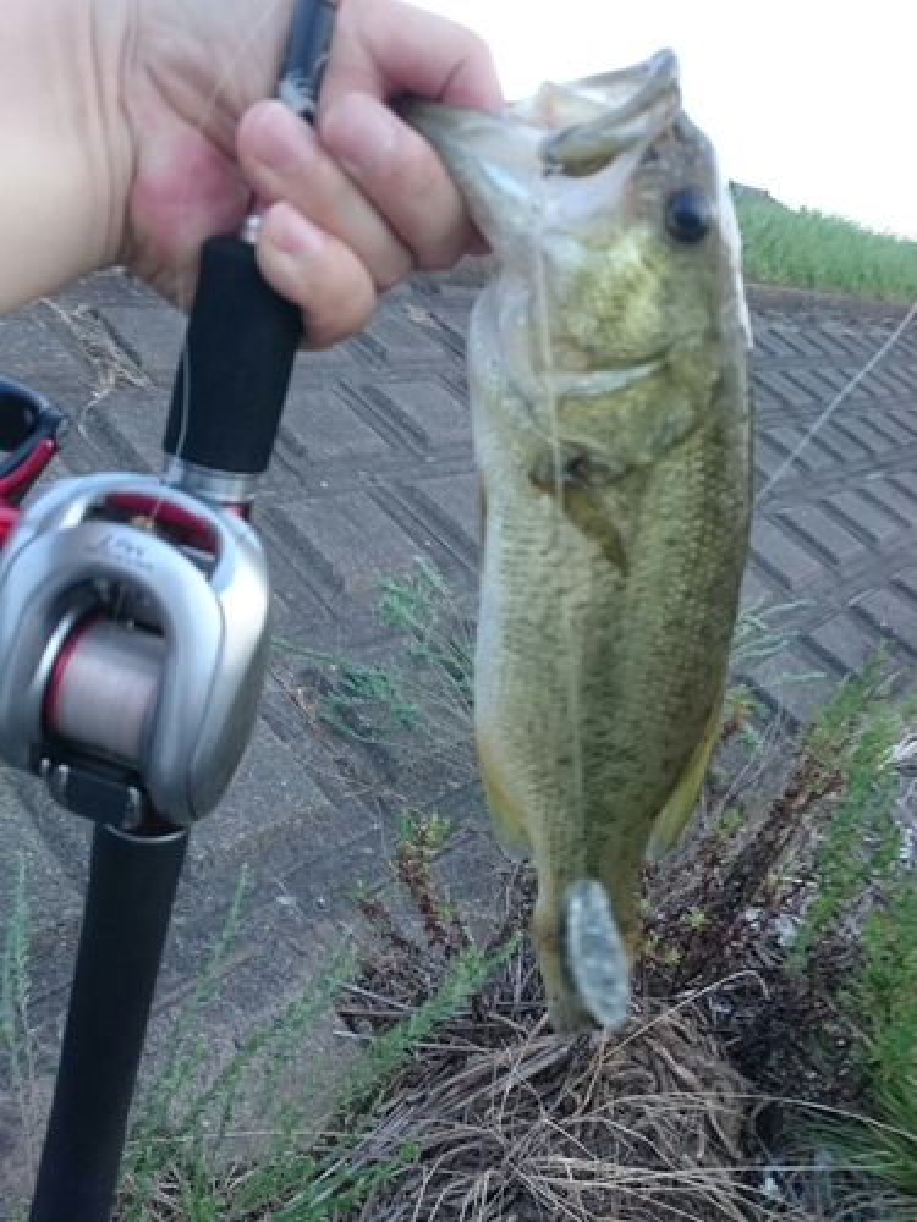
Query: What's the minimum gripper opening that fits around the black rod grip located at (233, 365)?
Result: 0.027 m.
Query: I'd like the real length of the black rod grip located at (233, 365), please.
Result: 0.055 m.
